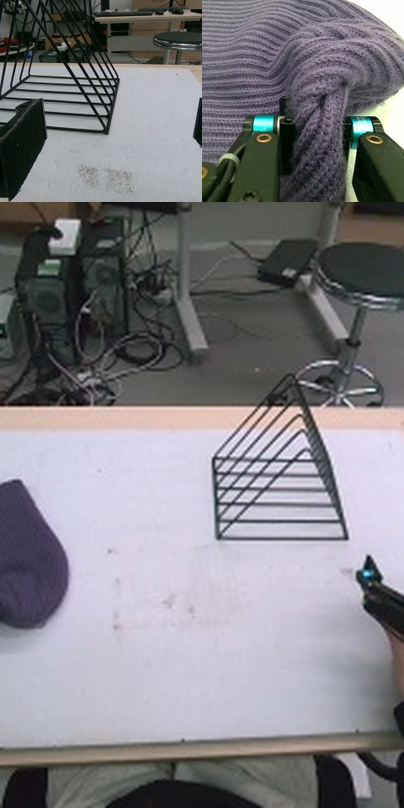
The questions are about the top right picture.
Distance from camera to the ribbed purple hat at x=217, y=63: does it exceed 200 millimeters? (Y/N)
N
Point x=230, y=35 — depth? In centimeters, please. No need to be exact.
~13 centimeters
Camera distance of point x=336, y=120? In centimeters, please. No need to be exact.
~8 centimeters
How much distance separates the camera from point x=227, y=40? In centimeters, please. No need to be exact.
~12 centimeters
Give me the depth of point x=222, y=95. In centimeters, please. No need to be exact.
~10 centimeters
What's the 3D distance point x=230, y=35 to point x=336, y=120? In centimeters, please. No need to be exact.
~10 centimeters
